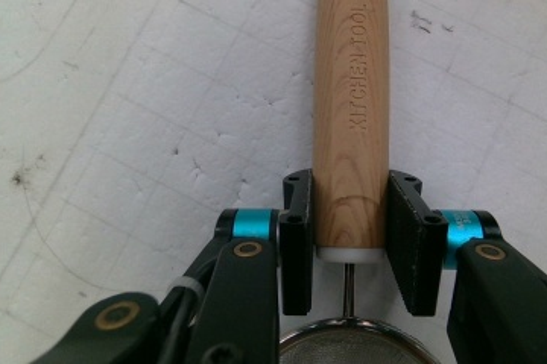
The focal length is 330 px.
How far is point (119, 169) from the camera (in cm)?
10.9
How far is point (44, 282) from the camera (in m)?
0.106
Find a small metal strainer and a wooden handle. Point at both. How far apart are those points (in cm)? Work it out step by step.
Small metal strainer: pixel (351, 340), depth ≈ 8.9 cm
Wooden handle: pixel (351, 49), depth ≈ 8.5 cm
Difference across the image ≈ 7.8 cm
Depth difference = 8.9 - 8.5 = 0.4 cm
Distance = √(difference across the image² + depth difference²) = √(7.8² + 0.4²) = 7.8 cm
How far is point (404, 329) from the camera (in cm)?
10.6
